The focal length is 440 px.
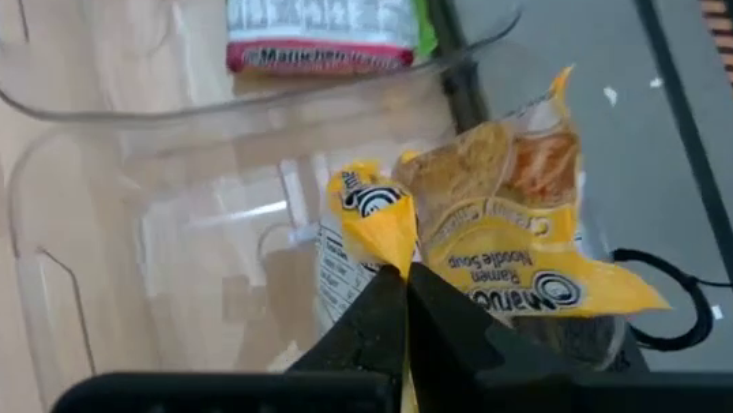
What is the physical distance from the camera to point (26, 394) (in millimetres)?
251

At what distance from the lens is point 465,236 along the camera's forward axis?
244 mm

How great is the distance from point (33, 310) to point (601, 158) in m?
1.394

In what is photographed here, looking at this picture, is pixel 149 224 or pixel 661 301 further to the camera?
pixel 149 224

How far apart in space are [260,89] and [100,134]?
10.8 cm

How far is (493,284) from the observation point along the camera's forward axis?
0.754ft

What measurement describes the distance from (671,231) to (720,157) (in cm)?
30.8

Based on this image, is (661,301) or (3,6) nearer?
(661,301)

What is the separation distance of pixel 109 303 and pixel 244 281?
0.271 ft

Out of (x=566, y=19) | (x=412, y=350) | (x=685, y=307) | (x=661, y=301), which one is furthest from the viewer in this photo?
(x=566, y=19)

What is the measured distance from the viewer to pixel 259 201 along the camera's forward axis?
0.959 feet

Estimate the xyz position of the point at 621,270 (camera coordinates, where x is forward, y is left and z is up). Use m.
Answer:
(0.185, -0.107, -0.027)

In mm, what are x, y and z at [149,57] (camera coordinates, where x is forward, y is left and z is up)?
(290, 147, 100)

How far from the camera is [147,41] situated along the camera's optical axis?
0.955ft

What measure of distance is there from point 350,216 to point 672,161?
5.104ft

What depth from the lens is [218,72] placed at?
29.8 cm

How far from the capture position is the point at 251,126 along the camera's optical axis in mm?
297

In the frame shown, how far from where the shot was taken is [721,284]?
1186 millimetres

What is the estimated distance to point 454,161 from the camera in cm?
24.7

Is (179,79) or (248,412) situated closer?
(248,412)

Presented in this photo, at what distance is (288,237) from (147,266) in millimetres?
90

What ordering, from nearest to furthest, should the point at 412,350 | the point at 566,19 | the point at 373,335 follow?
the point at 373,335 → the point at 412,350 → the point at 566,19

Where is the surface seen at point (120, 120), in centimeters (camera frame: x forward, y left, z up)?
(28.1, 16.1, 5.6)
